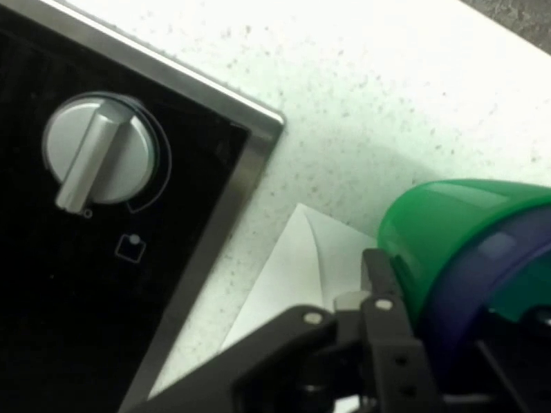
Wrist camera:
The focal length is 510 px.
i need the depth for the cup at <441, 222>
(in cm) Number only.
14.8
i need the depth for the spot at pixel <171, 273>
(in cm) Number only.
22.6
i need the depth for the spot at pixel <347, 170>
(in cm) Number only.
21.5
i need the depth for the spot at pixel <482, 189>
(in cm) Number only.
15.8
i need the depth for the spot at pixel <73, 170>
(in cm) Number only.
19.0
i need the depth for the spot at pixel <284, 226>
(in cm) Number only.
22.4
